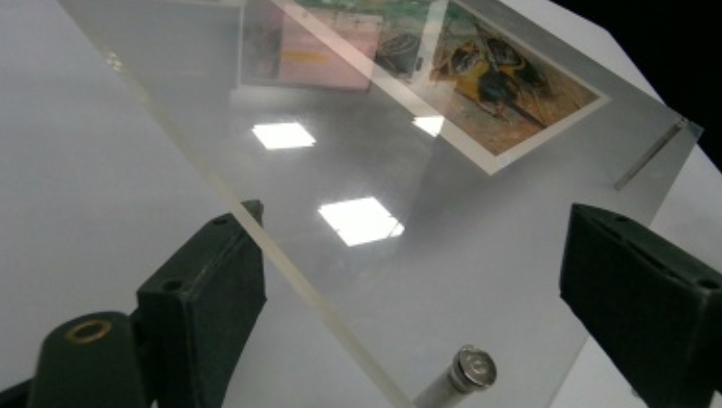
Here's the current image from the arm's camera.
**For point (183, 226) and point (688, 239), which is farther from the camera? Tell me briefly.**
The farther one is point (688, 239).

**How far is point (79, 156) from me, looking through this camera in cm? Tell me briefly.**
12.6 centimetres.

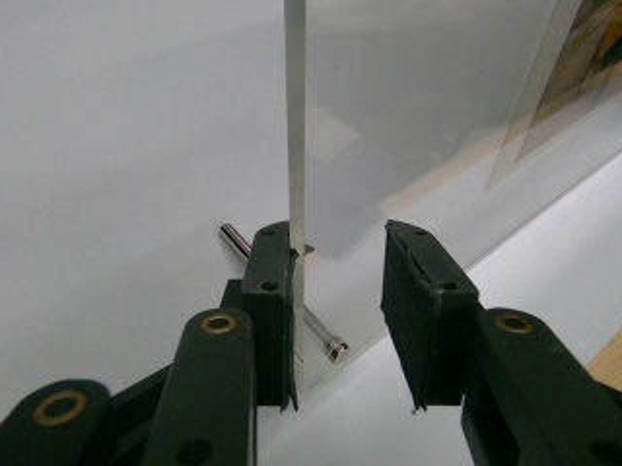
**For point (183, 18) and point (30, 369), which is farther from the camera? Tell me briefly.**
The farther one is point (183, 18).

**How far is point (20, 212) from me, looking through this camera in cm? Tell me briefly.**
15.4 centimetres.

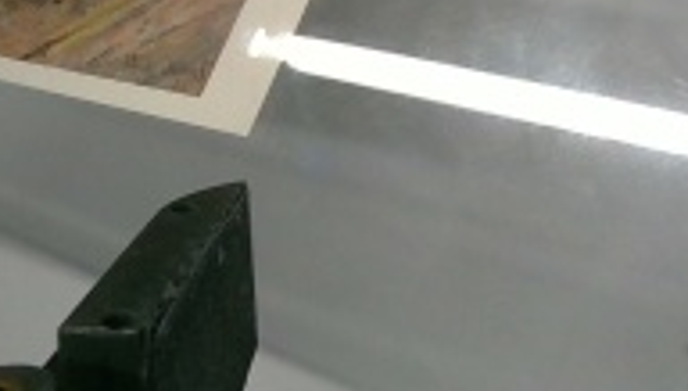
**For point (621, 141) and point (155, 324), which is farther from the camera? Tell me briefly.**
The farther one is point (621, 141).

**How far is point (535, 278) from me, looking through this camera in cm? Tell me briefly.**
17.2 centimetres.

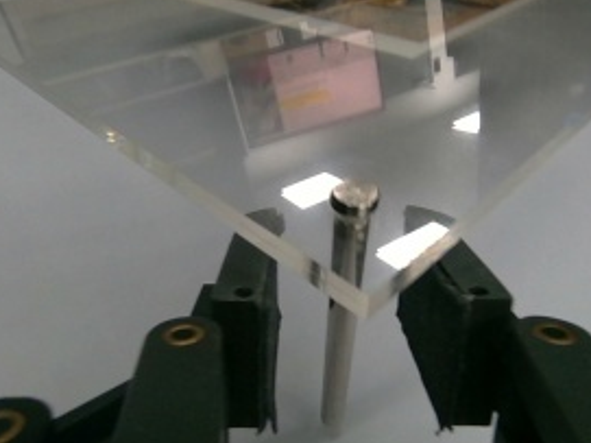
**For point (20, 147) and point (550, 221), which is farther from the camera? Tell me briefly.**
The farther one is point (550, 221).

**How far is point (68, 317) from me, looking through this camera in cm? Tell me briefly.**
12.4 centimetres.

